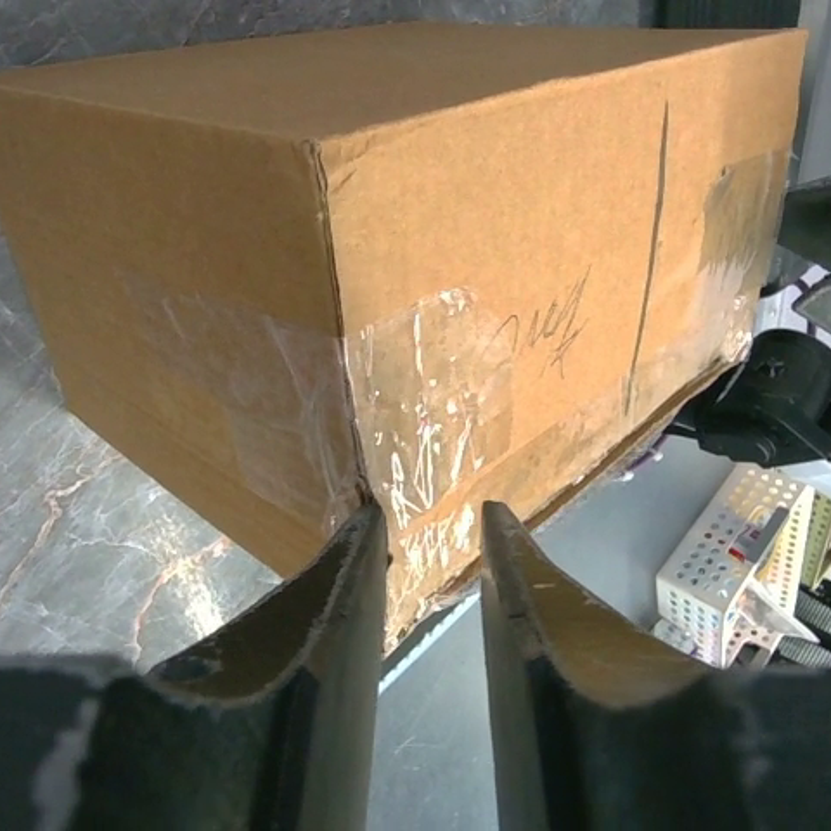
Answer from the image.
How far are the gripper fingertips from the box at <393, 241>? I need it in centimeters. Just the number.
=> 5
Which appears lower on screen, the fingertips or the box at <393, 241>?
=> the fingertips
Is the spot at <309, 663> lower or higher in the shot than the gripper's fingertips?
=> lower
